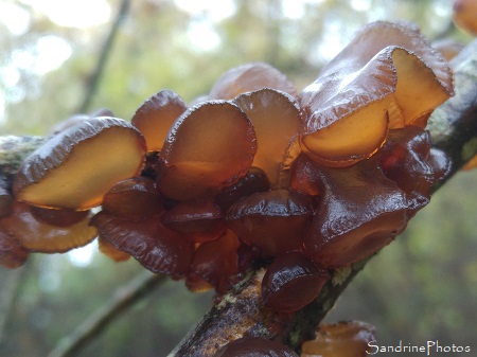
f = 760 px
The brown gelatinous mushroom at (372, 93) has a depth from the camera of 0.124m.
